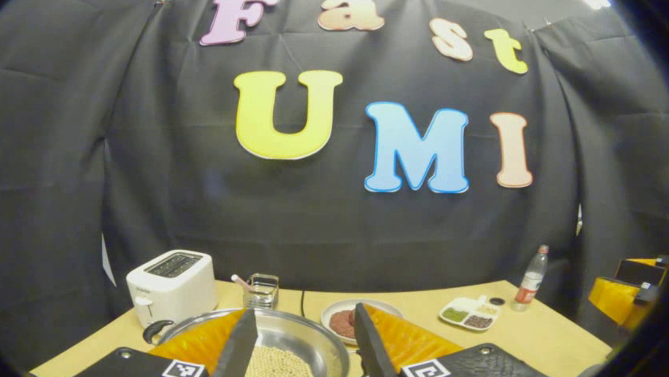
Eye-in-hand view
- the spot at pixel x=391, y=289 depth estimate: 82.8 cm
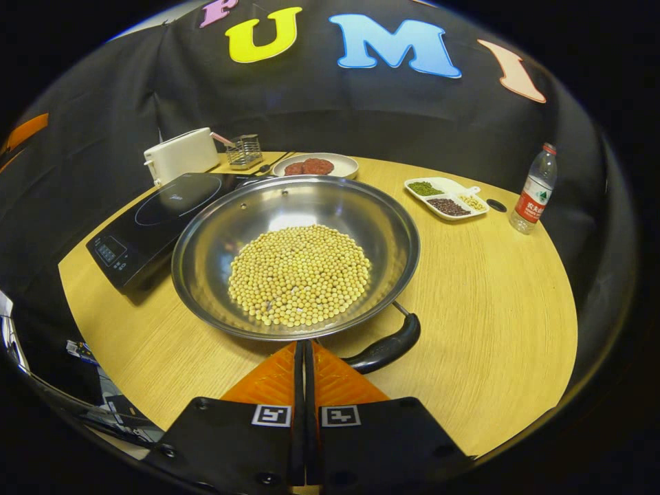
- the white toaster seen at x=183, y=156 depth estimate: 47.6 cm
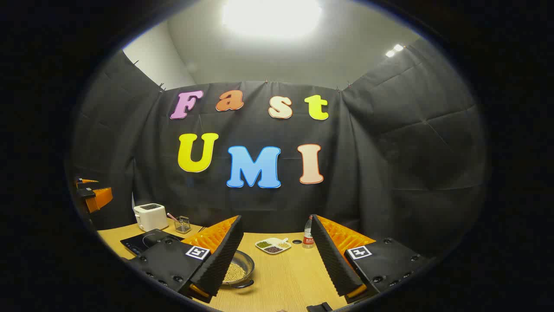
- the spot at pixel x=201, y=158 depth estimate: 88.8 cm
